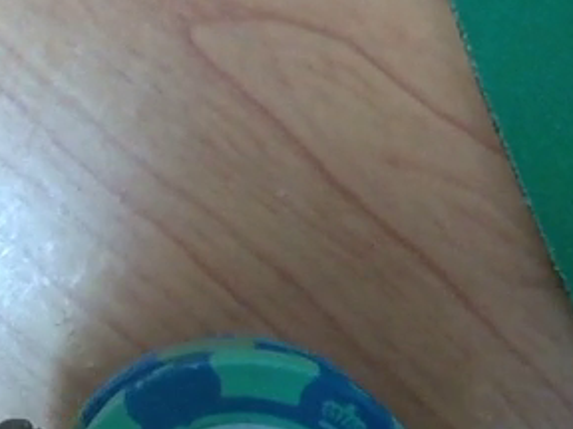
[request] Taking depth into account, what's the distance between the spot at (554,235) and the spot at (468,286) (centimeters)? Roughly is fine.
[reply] 1 centimeter
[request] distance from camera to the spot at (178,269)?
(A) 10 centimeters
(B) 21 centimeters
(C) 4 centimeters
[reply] (A) 10 centimeters
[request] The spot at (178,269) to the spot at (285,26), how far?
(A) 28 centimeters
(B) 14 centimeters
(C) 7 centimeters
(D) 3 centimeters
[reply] (D) 3 centimeters
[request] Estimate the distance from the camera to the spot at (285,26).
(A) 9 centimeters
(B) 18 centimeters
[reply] (A) 9 centimeters
